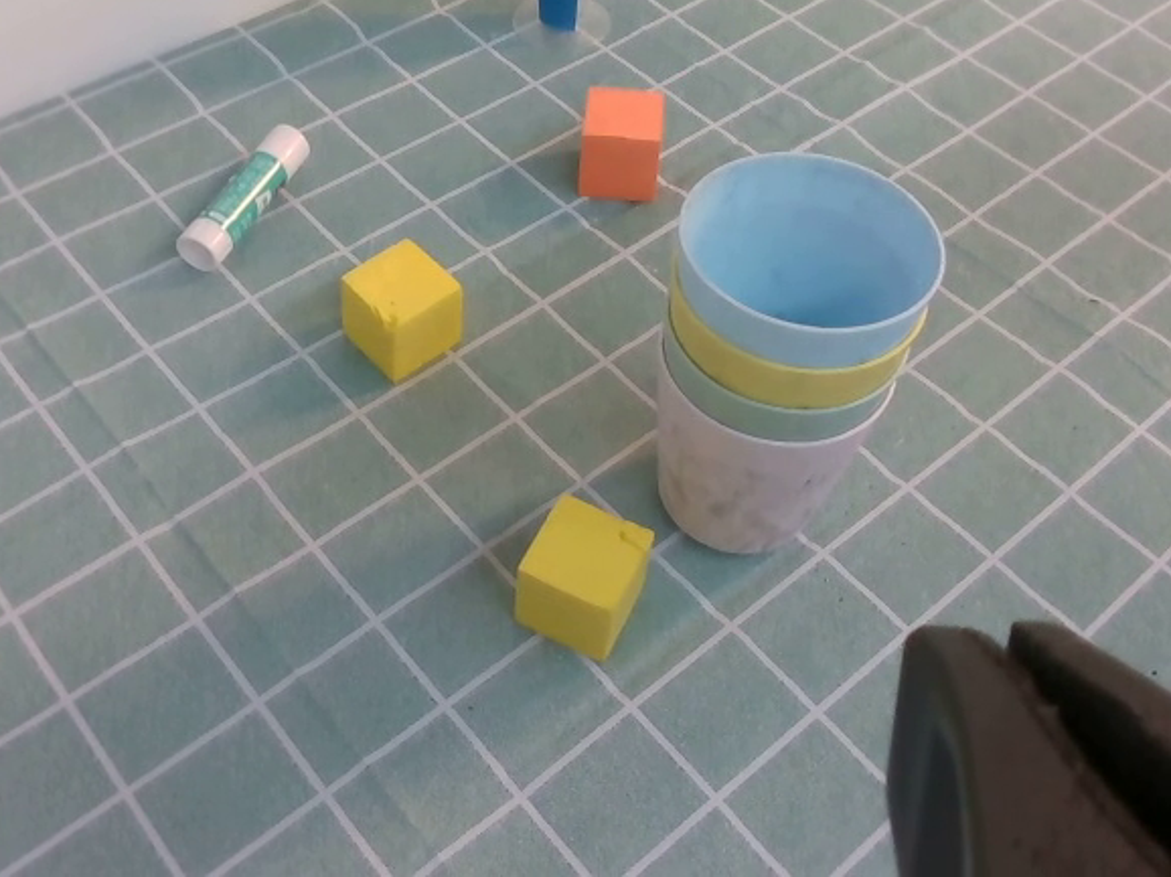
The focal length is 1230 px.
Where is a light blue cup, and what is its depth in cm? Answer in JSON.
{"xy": [811, 260], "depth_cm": 39.2}
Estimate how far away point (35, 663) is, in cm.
41.6
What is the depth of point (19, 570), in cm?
43.8
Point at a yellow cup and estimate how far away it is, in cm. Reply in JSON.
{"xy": [770, 381], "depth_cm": 35.5}
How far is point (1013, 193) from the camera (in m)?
0.59
